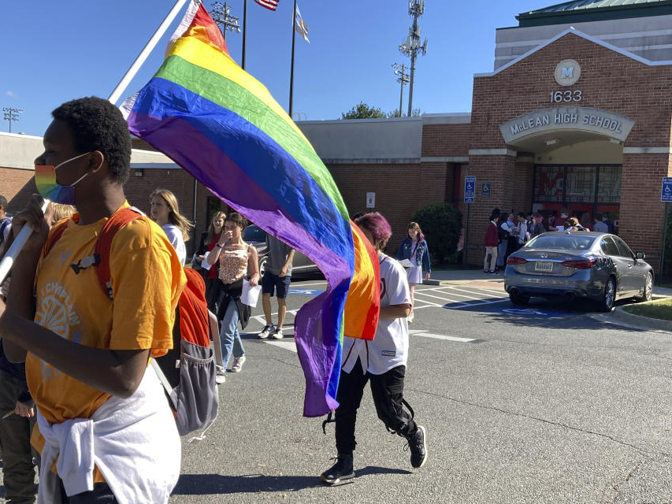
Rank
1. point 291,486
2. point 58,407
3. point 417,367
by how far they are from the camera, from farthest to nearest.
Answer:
point 417,367 → point 291,486 → point 58,407

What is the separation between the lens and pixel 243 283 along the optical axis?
25.2ft

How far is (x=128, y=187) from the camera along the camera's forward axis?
3416cm

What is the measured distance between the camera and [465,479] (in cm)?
469

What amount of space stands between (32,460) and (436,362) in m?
5.40

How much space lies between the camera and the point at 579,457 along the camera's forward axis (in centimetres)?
515

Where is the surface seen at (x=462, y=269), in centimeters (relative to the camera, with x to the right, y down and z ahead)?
(421, 59, 2304)

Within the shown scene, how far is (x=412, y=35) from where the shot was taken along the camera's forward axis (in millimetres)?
60292

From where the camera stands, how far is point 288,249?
9841mm

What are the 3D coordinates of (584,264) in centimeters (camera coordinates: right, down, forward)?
(474, 23, 1329)

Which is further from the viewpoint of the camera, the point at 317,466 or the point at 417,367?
the point at 417,367

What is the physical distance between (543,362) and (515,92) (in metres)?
16.4

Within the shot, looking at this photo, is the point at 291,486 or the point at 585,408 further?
the point at 585,408

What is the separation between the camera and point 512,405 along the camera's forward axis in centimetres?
655

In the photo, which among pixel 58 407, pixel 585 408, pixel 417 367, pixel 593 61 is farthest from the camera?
pixel 593 61

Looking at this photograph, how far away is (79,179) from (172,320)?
515mm

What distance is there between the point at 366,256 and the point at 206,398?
1.22 m

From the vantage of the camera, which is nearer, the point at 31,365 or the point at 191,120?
the point at 31,365

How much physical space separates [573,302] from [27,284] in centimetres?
1450

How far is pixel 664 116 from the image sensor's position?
68.3ft

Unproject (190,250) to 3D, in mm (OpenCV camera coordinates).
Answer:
(-5798, -47, 27380)

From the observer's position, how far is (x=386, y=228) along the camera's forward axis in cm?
473

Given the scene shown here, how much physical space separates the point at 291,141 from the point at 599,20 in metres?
43.0
